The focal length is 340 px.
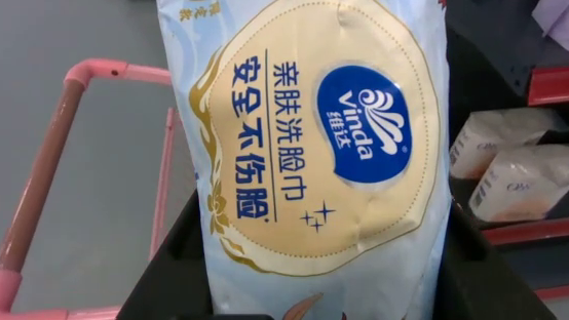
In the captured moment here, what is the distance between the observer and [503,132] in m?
0.666

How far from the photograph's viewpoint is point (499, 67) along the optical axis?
430 millimetres

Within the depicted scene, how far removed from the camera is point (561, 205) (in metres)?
0.734

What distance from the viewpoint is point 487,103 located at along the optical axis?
31.51 inches

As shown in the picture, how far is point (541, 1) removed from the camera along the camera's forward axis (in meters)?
0.420

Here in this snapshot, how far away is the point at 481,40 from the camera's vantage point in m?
0.456

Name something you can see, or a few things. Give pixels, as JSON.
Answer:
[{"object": "light-blue tissue pack", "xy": [315, 135]}]

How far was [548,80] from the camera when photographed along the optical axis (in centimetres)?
39.8
